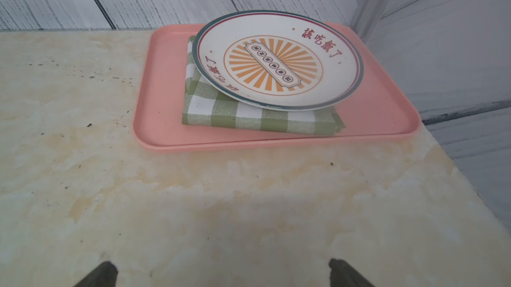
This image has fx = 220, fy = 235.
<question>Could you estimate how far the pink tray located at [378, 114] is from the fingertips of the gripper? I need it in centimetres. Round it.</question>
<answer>~24 cm.</answer>
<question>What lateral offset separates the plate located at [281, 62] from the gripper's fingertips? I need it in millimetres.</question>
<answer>Right by 65 mm.</answer>
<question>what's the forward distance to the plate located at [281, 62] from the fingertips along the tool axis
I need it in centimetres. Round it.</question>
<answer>~21 cm.</answer>
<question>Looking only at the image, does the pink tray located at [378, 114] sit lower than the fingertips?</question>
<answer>No.</answer>
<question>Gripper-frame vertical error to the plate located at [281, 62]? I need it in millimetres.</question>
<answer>Up by 51 mm.</answer>
